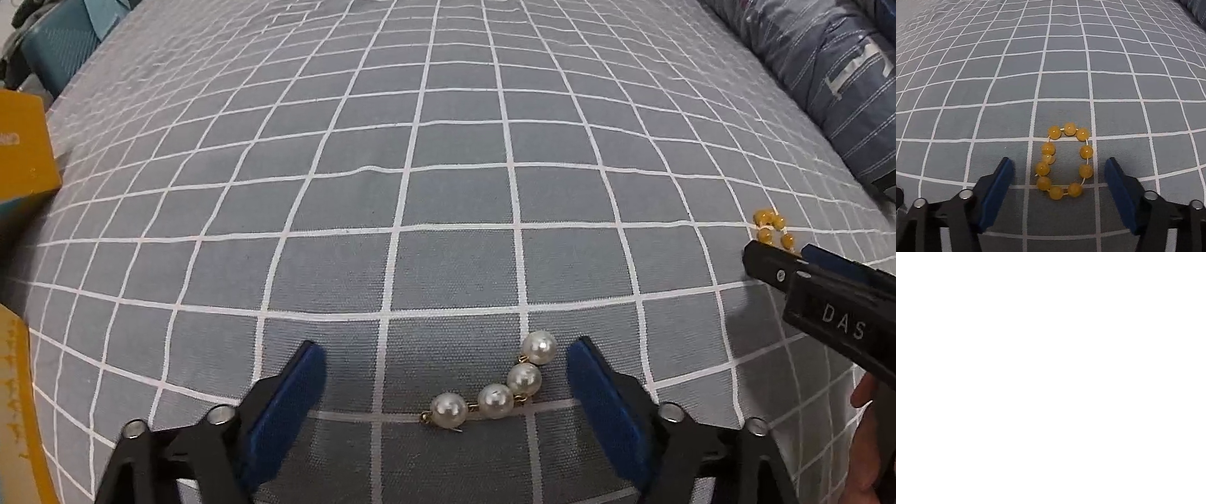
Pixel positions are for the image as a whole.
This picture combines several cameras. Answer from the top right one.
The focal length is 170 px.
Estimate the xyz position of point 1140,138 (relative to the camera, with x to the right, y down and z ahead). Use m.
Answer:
(0.074, 0.011, 0.129)

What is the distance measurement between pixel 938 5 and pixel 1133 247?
0.64m

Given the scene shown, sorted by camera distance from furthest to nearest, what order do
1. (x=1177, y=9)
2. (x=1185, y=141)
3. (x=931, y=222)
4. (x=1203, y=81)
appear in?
1. (x=1177, y=9)
2. (x=1203, y=81)
3. (x=1185, y=141)
4. (x=931, y=222)

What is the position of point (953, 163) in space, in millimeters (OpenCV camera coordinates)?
(-83, 32, 126)

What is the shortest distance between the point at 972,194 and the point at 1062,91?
4.65 inches

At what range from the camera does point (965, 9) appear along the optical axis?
0.926 ft

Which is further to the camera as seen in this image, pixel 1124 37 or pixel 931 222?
pixel 1124 37

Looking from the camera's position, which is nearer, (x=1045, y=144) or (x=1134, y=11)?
(x=1045, y=144)

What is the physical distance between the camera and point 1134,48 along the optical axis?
188 millimetres

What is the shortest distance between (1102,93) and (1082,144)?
0.182ft

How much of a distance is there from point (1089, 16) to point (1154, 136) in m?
0.22

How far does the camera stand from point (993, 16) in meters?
0.25

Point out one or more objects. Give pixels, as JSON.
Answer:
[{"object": "yellow bracelet", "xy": [1064, 162]}]

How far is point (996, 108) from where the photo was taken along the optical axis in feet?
0.49

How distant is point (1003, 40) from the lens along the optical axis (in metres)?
0.21

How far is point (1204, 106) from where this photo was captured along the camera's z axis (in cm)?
13.7

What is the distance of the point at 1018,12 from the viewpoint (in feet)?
0.83

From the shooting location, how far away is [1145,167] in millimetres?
117
